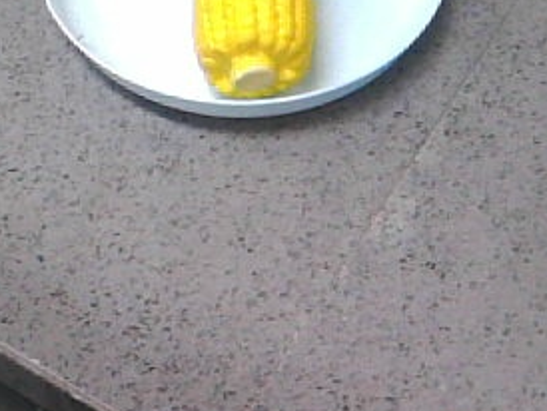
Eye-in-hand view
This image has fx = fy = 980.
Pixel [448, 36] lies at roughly 44.9 centimeters from the camera.
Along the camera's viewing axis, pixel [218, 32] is 39.1 centimeters out.
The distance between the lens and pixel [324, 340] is 36.0 centimeters.
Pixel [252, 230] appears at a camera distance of 38.6 centimeters.
